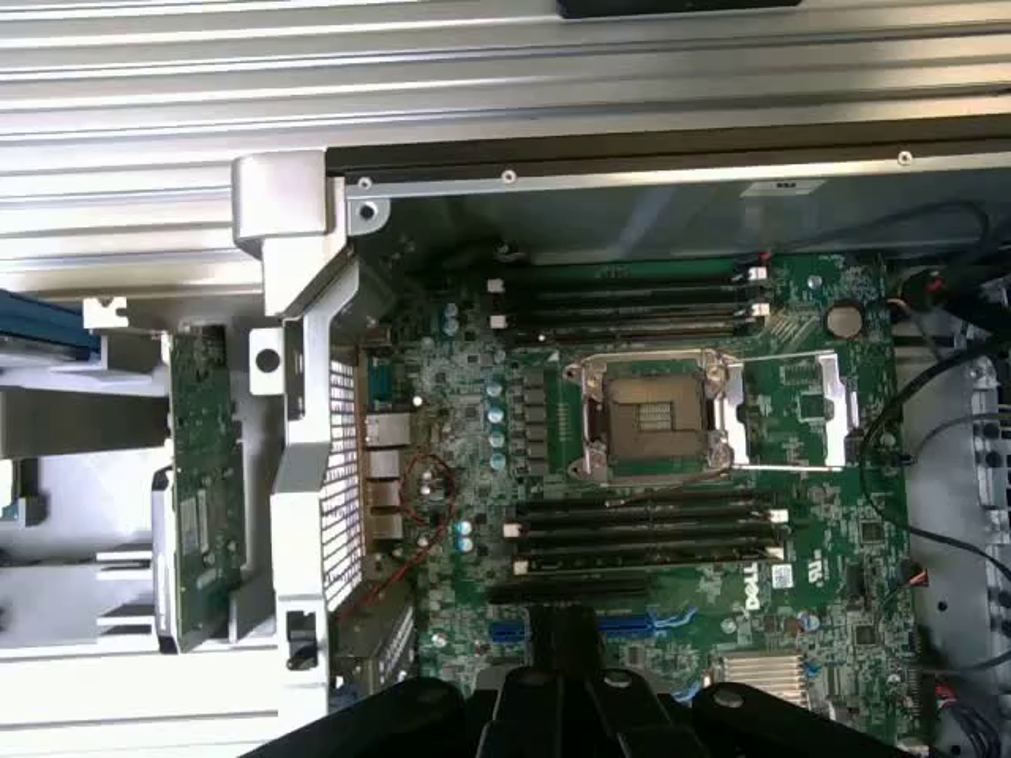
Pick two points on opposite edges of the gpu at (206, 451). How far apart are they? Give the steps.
True size: about 16.3 cm
Opposite edges: (204, 327), (210, 637)
Size in pixels = sqrt((210 - 204)^2 + (637 - 327)^2) = 310 px
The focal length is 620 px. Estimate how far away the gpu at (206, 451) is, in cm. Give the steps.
Distance = focal length * true size / size in pixels = 620 * 16.3 / 310 = 32.6 cm
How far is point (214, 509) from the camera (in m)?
0.328
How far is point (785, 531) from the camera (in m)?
0.345
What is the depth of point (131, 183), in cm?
39.0
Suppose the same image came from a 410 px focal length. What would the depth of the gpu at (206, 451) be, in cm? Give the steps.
Distance = focal length * true size / size in pixels = 410 * 16.3 / 310 = 21.6 cm
